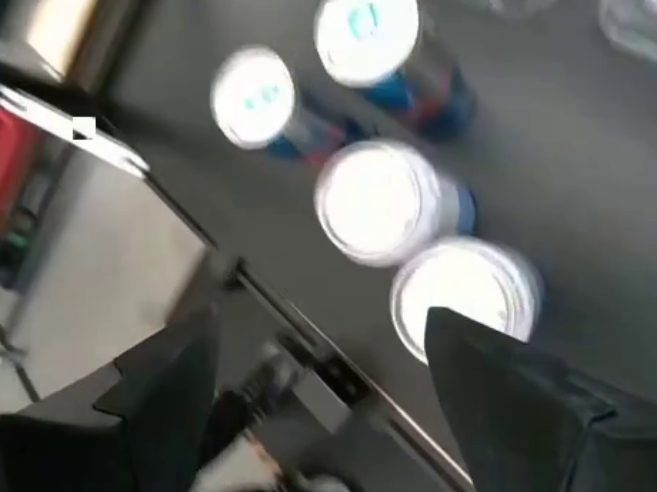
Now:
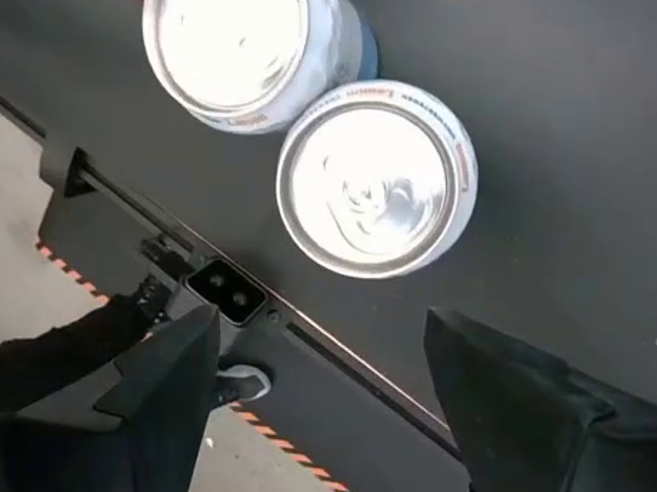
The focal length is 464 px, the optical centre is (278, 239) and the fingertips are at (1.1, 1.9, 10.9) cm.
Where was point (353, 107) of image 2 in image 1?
[446, 256]
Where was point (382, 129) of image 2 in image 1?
[464, 272]
